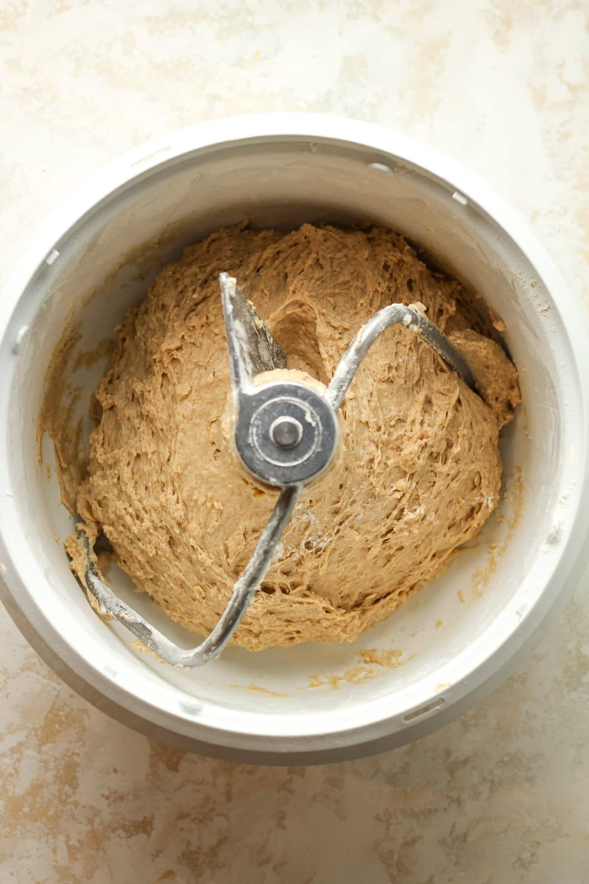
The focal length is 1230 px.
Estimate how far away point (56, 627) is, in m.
0.519
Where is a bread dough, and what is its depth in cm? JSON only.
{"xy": [374, 472], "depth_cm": 57.9}
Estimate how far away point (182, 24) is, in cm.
64.8
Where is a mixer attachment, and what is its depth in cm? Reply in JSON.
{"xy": [270, 446], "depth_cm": 49.9}
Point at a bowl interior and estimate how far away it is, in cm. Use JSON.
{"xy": [285, 203], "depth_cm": 59.9}
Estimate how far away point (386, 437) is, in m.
0.582
